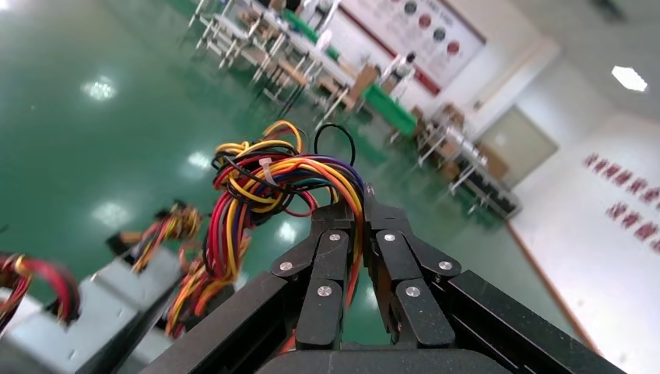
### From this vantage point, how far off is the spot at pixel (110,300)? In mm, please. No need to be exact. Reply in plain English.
About 335 millimeters from the camera.

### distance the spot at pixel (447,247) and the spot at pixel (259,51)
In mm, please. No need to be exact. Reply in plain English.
I'd say 3281 millimeters.

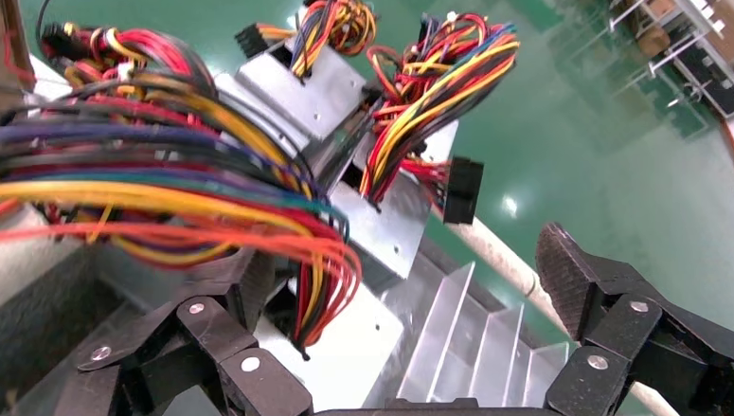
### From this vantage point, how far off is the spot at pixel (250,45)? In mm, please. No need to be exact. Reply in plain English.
About 314 millimeters from the camera.

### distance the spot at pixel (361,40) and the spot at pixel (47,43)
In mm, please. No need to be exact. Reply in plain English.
I'd say 220 millimeters.

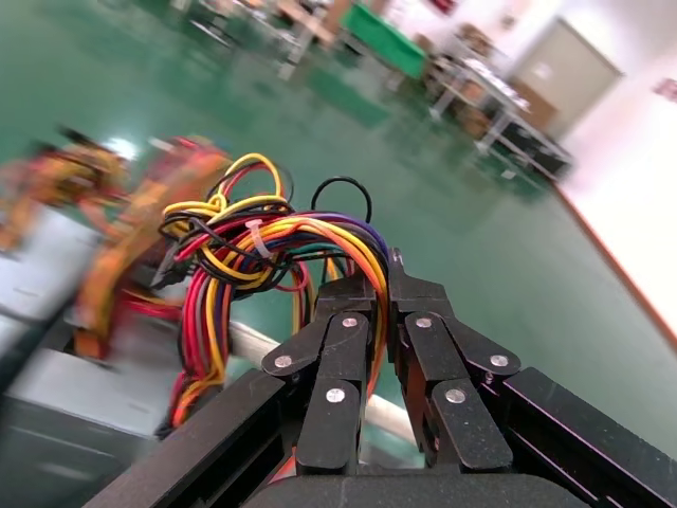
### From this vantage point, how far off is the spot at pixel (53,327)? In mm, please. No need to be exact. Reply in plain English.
About 246 millimeters from the camera.

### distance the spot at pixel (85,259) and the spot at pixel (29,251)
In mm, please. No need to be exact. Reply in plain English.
I'd say 29 millimeters.

